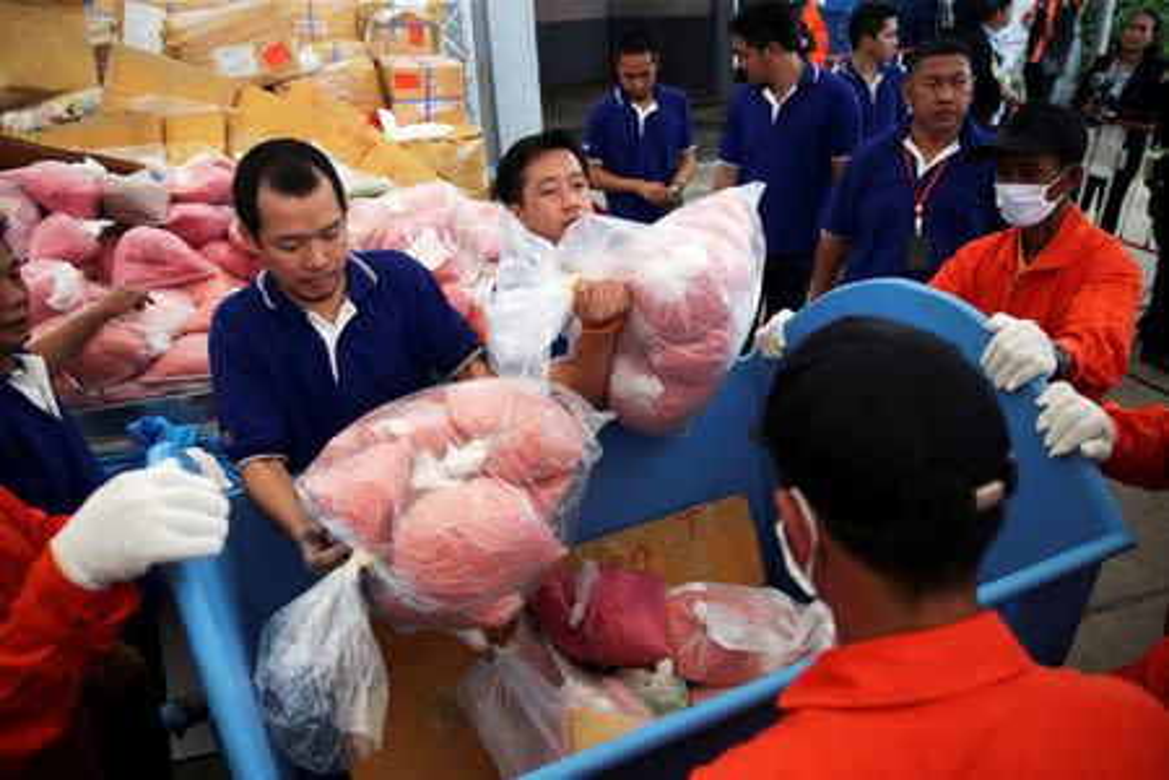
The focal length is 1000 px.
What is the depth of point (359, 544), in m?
1.281
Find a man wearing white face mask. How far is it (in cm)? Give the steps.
Position in the image: (1040, 266)
Edges: (1030, 380), (1045, 105)
Apparent span = √((1045 − 1030)² + (380 − 105)²) = 275 px
Real span ≈ 50.2 cm
Distance = focal length × real span ÷ apparent span = 1000 × 50.2 ÷ 275 = 182.5 cm
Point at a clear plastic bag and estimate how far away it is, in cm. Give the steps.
Position in the image: (458, 495)
Edges: (349, 544), (606, 417)
Apparent span = √((606 − 349)² + (544 − 417)²) = 287 px
Real span ≈ 37.8 cm
Distance = focal length × real span ÷ apparent span = 1000 × 37.8 ÷ 287 = 131.7 cm
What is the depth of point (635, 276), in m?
1.482
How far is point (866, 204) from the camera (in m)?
2.423
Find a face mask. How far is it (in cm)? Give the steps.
Position in the image: (811, 549)
Edges: (796, 490), (804, 591)
Apparent span = √((804 − 796)² + (591 − 490)²) = 101 px
Real span ≈ 10.0 cm
Distance = focal length × real span ÷ apparent span = 1000 × 10.0 ÷ 101 = 99.0 cm
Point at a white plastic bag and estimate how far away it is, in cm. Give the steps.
Position in the image: (741, 633)
Edges: (671, 633), (835, 633)
Apparent span = 835 − 671 = 164 px
Real span ≈ 26.5 cm
Distance = focal length × real span ÷ apparent span = 1000 × 26.5 ÷ 164 = 161.6 cm
